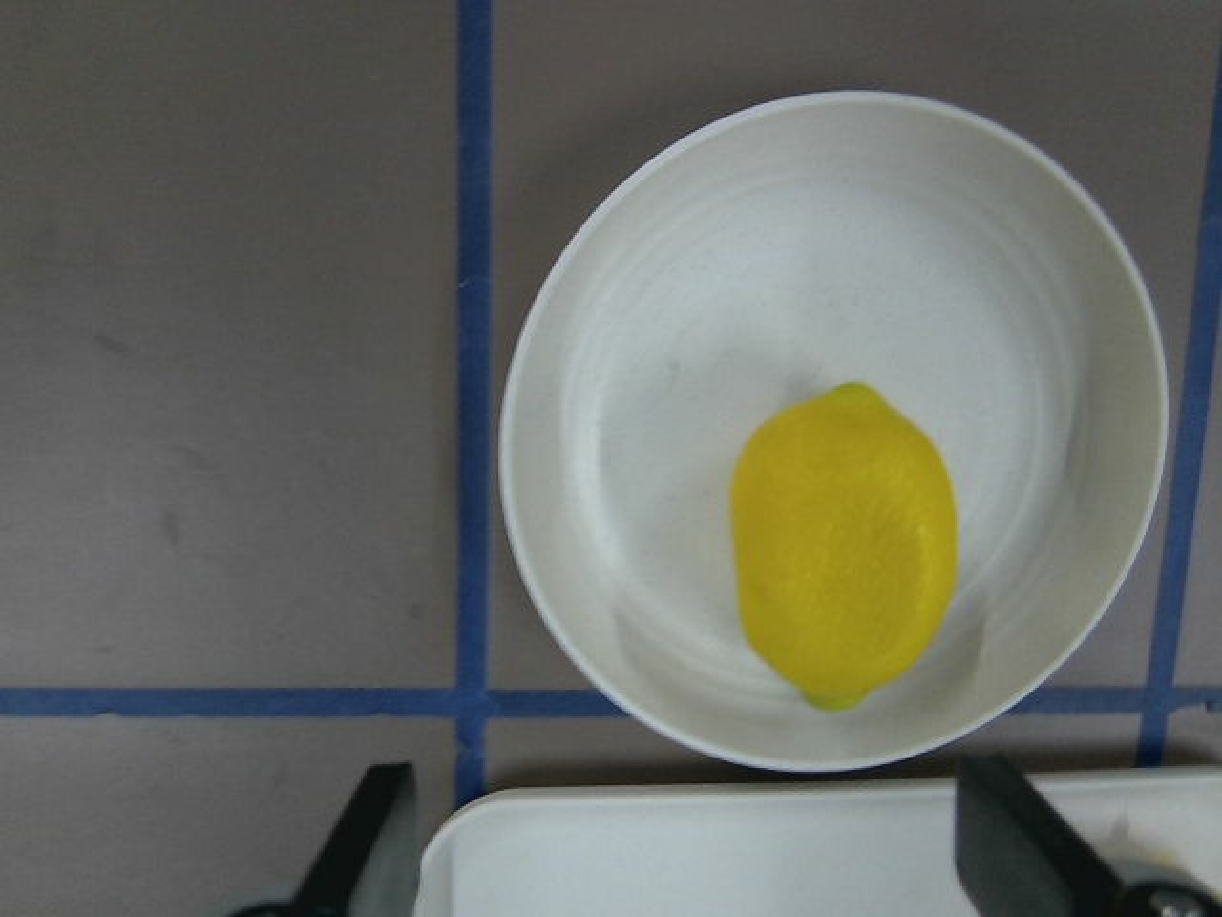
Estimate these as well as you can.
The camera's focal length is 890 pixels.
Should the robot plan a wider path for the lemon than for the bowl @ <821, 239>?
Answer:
No.
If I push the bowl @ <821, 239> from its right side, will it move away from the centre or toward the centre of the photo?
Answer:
Toward the centre.
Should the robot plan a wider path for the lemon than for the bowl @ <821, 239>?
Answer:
No.
